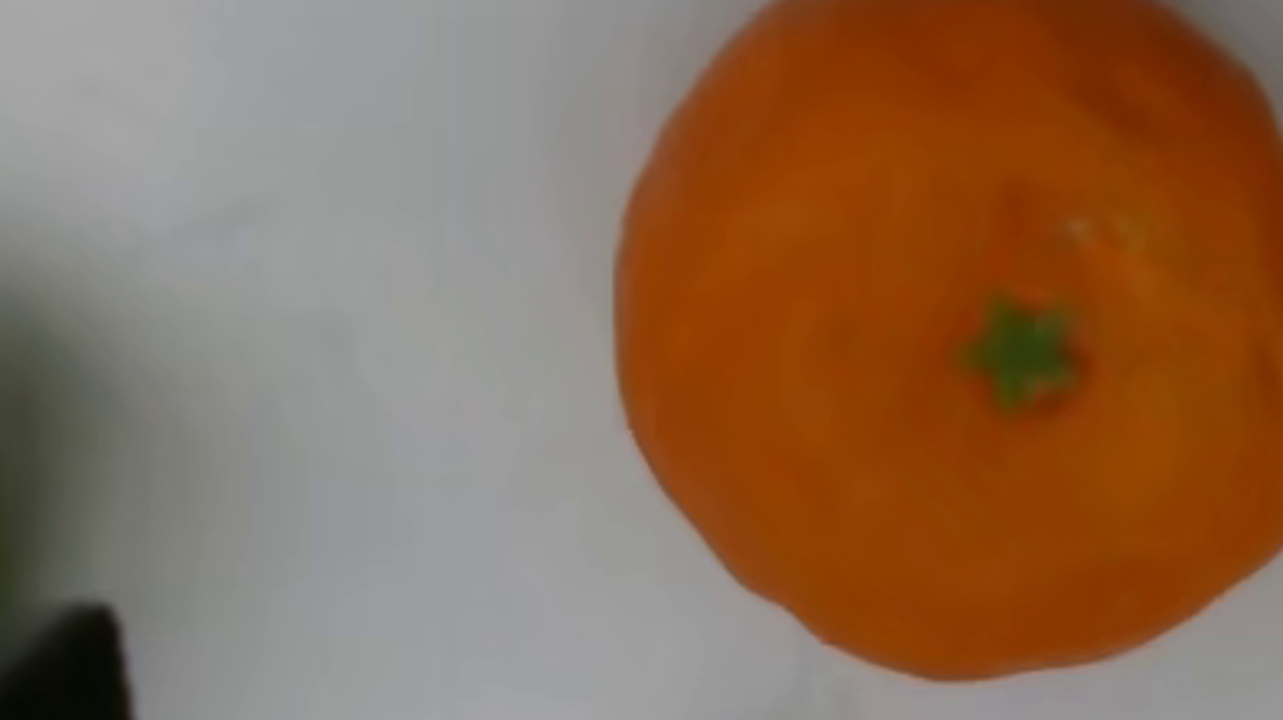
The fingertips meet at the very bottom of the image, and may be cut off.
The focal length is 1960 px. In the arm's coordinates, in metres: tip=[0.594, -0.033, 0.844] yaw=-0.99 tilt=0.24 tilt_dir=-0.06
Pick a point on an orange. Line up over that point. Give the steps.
Orange: at (985, 311)
Spot straight below the gripper: (760, 366)
Error right in the image ≈ 0.020 m
Error up in the image ≈ 0.006 m
Image right, in the arm's axes = (cos(yaw), sin(yaw)) = (cos(-0.99), sin(-0.99)) = (0.549, -0.836)
Image up, in the arm's axes = (-sin(yaw), cos(yaw)) = (0.836, 0.549)
Move = error right * image right + error up * image up = 0.020 * (0.549, -0.836) + 0.006 * (0.836, 0.549) = (0.016, -0.013) m
New position = tip + move = (0.594, -0.033) + (0.016, -0.013) = (0.610, -0.046) m
Length of the move = sqrt(0.016^2 + (-0.013)^2) = 0.021 m
Already lined up (within 0.02 m)? 0.021 >= 0.02, so no
